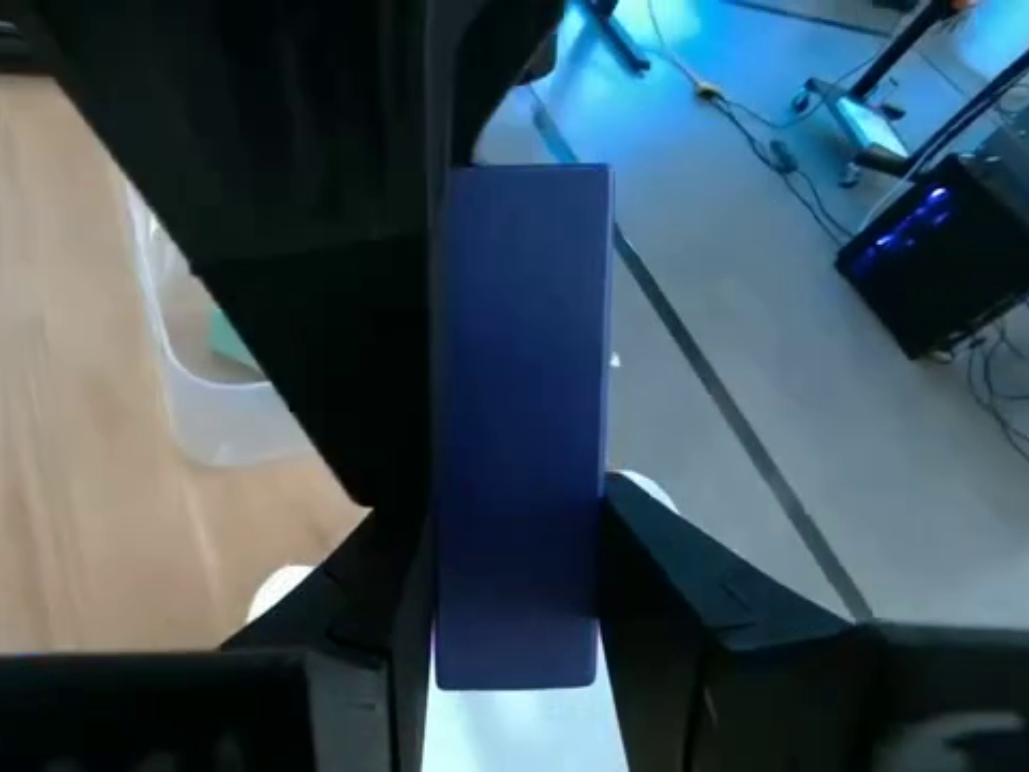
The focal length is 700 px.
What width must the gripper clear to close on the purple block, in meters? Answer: Roughly 0.022 metres
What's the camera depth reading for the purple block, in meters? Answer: Roughly 0.087 metres
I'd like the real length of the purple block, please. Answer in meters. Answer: Roughly 0.073 metres
